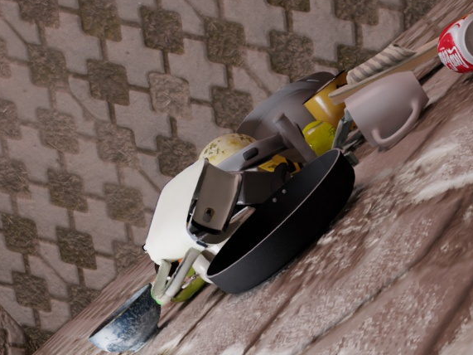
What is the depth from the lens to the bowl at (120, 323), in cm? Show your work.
Edge pixels: (90, 341), (152, 285)
True size across the line of sight ≈ 11.7 cm
Size in the image = √((152 − 90)² + (341 − 285)²) = 84 px
Focal length ≈ 760 px
Depth = focal length × true size ÷ size in the image = 760 × 11.7 ÷ 84 = 105.9 cm
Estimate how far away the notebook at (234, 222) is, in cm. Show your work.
Edge pixels: (141, 248), (253, 208)
True size across the line of sight ≈ 21.5 cm
Size in the image = √((253 − 141)² + (248 − 208)²) = 119 px
Depth = focal length × true size ÷ size in the image = 760 × 21.5 ÷ 119 = 137.3 cm
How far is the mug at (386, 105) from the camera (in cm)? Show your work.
Edge pixels: (358, 129), (423, 88)
True size across the line of sight ≈ 9.5 cm
Size in the image = √((423 − 358)² + (129 − 88)²) = 77 px
Depth = focal length × true size ÷ size in the image = 760 × 9.5 ÷ 77 = 93.8 cm
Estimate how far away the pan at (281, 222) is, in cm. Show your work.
Edge pixels: (215, 285), (352, 165)
True size across the line of sight ≈ 22.0 cm
Size in the image = √((352 − 215)² + (285 − 165)²) = 182 px
Depth = focal length × true size ÷ size in the image = 760 × 22.0 ÷ 182 = 91.9 cm
